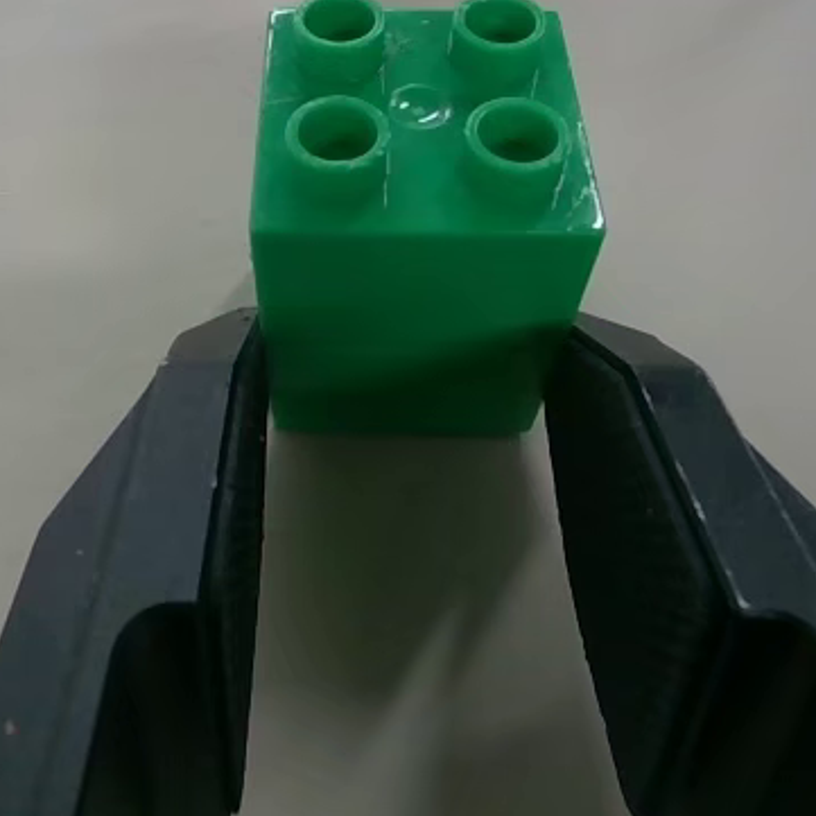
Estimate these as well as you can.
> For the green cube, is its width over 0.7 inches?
yes
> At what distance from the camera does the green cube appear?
3.0 inches
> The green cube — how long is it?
1.8 inches
